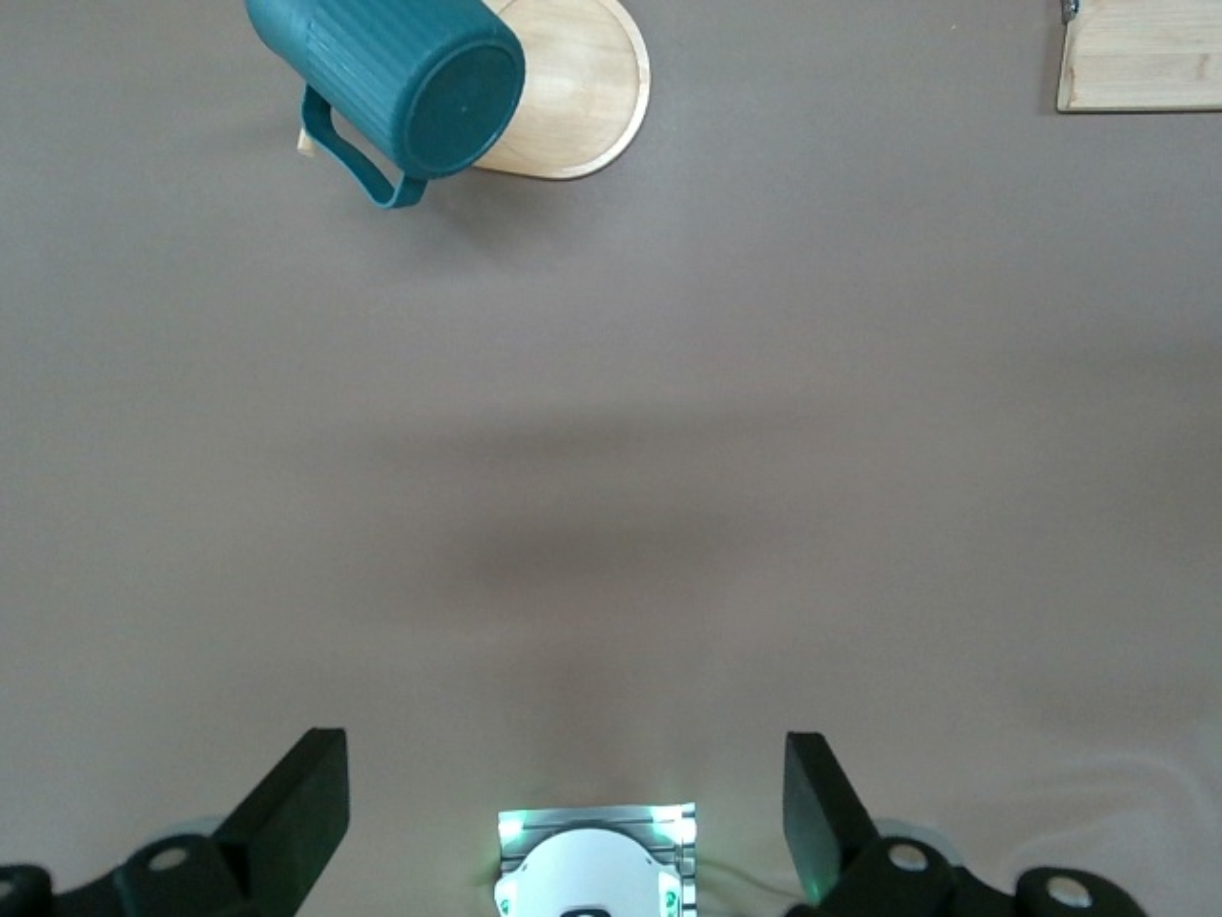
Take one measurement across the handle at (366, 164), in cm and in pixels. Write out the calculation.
Physical span ≈ 7.5 cm
Opposite edges: (301, 110), (412, 203)
Apparent span = √((412 − 301)² + (203 − 110)²) = 145 px
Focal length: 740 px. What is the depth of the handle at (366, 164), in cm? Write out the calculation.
Depth = focal length × physical span ÷ apparent span = 740 × 7.5 ÷ 145 = 38.3 cm
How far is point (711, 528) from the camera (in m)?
0.647
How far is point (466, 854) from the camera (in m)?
0.737
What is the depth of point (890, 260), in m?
0.589
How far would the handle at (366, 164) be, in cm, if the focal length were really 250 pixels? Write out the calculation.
Depth = focal length × physical span ÷ apparent span = 250 × 7.5 ÷ 145 = 12.9 cm
